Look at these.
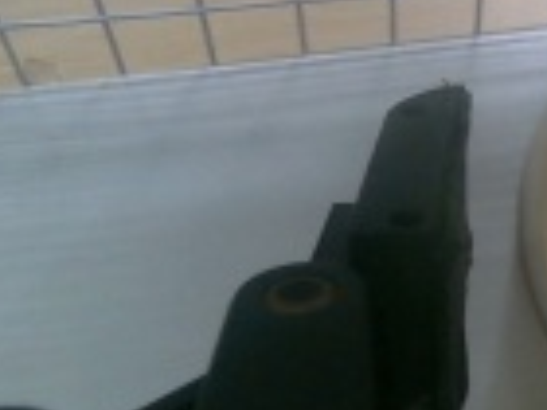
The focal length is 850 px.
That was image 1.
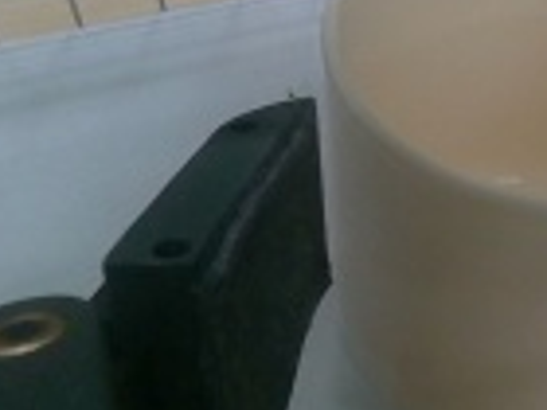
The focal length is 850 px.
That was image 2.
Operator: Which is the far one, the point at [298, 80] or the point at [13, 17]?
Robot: The point at [13, 17].
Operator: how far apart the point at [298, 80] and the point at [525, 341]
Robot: 13.6 cm.
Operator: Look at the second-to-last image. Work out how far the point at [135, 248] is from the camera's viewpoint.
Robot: 21.2 cm.
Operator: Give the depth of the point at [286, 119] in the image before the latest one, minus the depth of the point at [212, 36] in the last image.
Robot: -4.5 cm.
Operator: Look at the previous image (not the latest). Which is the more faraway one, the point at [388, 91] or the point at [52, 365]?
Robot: The point at [388, 91].
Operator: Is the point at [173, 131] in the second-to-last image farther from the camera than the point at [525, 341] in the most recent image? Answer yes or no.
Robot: Yes.
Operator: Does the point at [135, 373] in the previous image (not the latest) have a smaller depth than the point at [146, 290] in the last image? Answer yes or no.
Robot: No.
